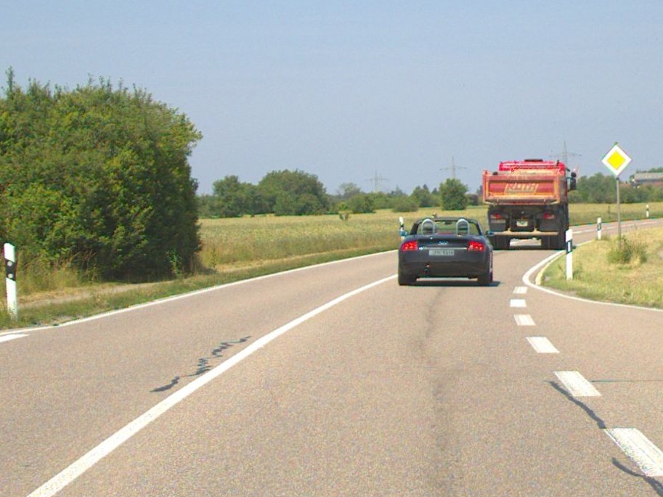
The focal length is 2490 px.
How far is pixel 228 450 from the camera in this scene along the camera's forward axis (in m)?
15.6

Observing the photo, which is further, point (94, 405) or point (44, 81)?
point (44, 81)

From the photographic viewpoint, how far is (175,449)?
610 inches

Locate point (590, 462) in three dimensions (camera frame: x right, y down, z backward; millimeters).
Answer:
(1557, 1278, -14918)

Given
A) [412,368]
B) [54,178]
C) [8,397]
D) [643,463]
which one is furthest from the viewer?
[54,178]

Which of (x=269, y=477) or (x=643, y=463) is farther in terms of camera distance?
(x=643, y=463)

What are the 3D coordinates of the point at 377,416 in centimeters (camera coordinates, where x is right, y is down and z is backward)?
(33, 122, -1805)

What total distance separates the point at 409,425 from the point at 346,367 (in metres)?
6.35

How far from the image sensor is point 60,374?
74.5ft

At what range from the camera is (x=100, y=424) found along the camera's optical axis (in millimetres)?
17297

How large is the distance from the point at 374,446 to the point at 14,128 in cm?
5694

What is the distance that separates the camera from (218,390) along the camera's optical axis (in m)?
20.6

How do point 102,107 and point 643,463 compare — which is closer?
point 643,463

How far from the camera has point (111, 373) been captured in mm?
22690

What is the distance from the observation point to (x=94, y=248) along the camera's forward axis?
69472 mm

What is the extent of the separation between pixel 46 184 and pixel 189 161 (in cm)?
621

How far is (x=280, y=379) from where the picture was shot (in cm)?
2176

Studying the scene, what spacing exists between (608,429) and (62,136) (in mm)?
55825

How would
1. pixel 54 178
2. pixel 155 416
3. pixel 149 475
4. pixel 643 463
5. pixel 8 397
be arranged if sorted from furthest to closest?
pixel 54 178 → pixel 8 397 → pixel 155 416 → pixel 643 463 → pixel 149 475

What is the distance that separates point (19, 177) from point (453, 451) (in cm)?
4987

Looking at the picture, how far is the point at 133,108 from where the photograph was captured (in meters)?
73.9

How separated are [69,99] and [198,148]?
4465 mm

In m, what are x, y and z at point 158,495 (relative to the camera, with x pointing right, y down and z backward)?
(-0.92, 1.30, -13.24)
